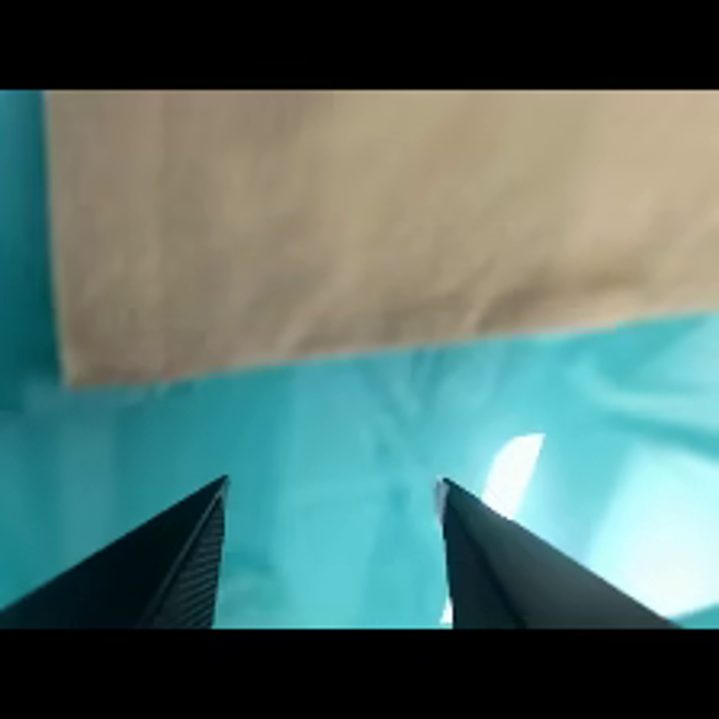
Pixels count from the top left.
1. Looking at this photo, is the spot at pixel (547, 322) or the spot at pixel (126, 296) farther from where the picture was taken?
spot at pixel (547, 322)
2. Looking at this photo, is the spot at pixel (213, 402) or the spot at pixel (415, 566) farther from where the picture was taken?
spot at pixel (415, 566)
3. Looking at this photo, is the spot at pixel (396, 171) or the spot at pixel (306, 418) farther from where the picture was taken?
spot at pixel (306, 418)
4. I want to know how far the spot at pixel (614, 322) is from the camera. Give it in m. Number only.
0.228
